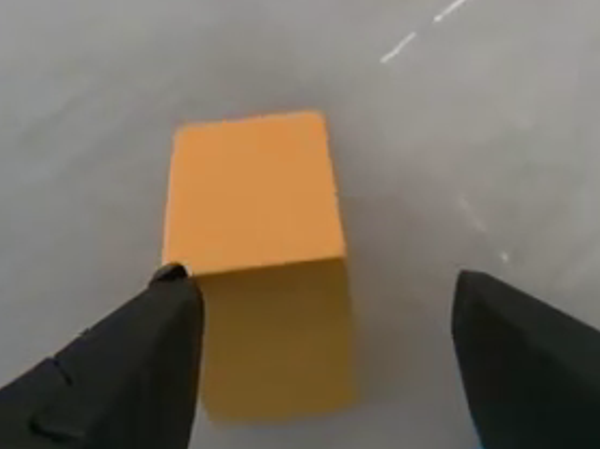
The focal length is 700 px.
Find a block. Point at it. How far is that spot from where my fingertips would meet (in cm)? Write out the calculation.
Where the fingertips would meet: pixel (332, 299), depth ~ 11.0 cm
Block: pixel (253, 223), depth ~ 11.5 cm
Ahead = object depth - fingertip depth = 11.5 - 11.0 = 0.5 cm
Right of the fingertips ~ -1.2 cm
Down from the fingertips ~ -1.1 cm
Total distance = sqrt(ahead**2 + right**2 + down**2) = sqrt(0.5**2 + (-1.2)**2 + (-1.1)**2) = 1.7 cm
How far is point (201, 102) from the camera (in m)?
0.142
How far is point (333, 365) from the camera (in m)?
0.123
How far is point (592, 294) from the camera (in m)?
0.134
